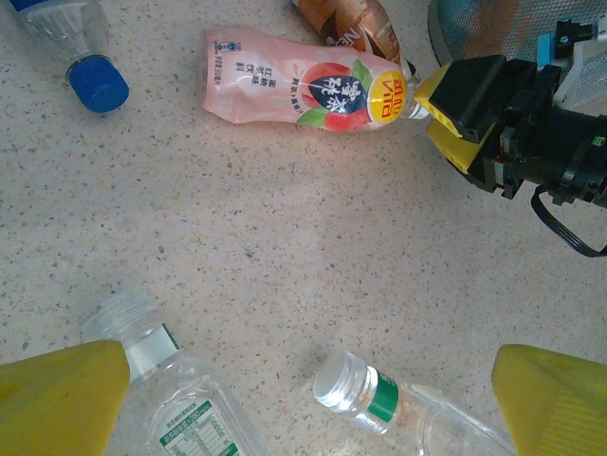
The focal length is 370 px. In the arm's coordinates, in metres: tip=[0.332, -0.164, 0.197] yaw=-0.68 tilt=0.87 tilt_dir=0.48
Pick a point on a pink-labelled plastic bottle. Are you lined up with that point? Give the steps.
Pink-labelled plastic bottle: pixel (285, 87)
Spot straight below the gripper: (194, 348)
Gap right in the image ≈ 0.041 m
Gap up in the image ≈ 0.188 m
Image right, in the arm's axes = (cos(yaw), sin(yaw)) = (cos(-0.68), sin(-0.68)) = (0.778, -0.629)
Image up, in the arm's axes = (-sin(yaw), cos(yaw)) = (0.629, 0.778)
Move = gap right × image right + gap up × image up = 0.041 × (0.778, -0.629) + 0.188 × (0.629, 0.778) = (0.150, 0.120) m
New position = tip + move = (0.332, -0.164) + (0.150, 0.120) = (0.482, -0.044) m
Distance to move = √(0.150² + 0.120²) = 0.192 m
Lined up (within 0.02 m)? 0.192 ≥ 0.02, so no
